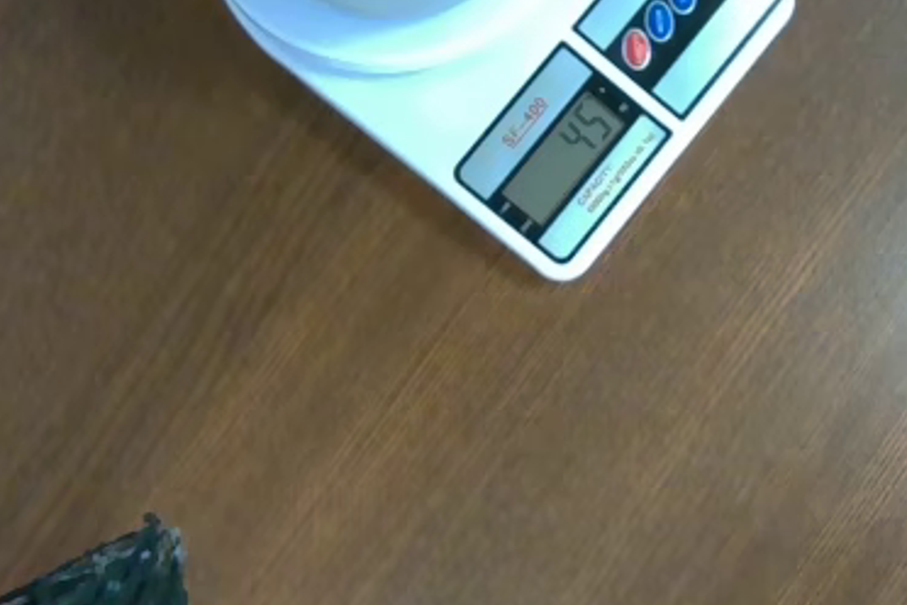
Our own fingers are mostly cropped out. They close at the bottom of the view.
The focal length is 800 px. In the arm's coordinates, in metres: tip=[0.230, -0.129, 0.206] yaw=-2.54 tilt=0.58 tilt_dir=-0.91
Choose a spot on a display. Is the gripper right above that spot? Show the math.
Display: at (588, 130)
Where the gripper would land: (580, 456)
Error right in the picture ≈ 0.002 m
Error up in the picture ≈ 0.123 m
Picture right, in the arm's axes = (cos(yaw), sin(yaw)) = (cos(-2.54), sin(-2.54)) = (-0.824, -0.566)
Picture up, in the arm's axes = (-sin(yaw), cos(yaw)) = (0.566, -0.824)
Move = error right × picture right + error up × picture up = 0.002 × (-0.824, -0.566) + 0.123 × (0.566, -0.824) = (0.068, -0.102) m
Goal = tip + move = (0.230, -0.129) + (0.068, -0.102) = (0.298, -0.231) m
Length of the move = √(0.068² + (-0.102)²) = 0.123 m
Lined up (within 0.02 m)? 0.123 ≥ 0.02, so no
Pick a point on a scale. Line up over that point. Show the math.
Scale: at (540, 91)
Where the gripper would land: (580, 456)
Error right in the picture ≈ -0.017 m
Error up in the picture ≈ 0.138 m
Picture right, in the arm's axes = (cos(yaw), sin(yaw)) = (cos(-2.54), sin(-2.54)) = (-0.824, -0.566)
Picture up, in the arm's axes = (-sin(yaw), cos(yaw)) = (0.566, -0.824)
Move = error right × picture right + error up × picture up = -0.017 × (-0.824, -0.566) + 0.138 × (0.566, -0.824) = (0.092, -0.104) m
Goal = tip + move = (0.230, -0.129) + (0.092, -0.104) = (0.322, -0.233) m
Length of the move = √(0.092² + (-0.104)²) = 0.139 m
Lined up before moving (within 0.02 m)? 0.139 ≥ 0.02, so no
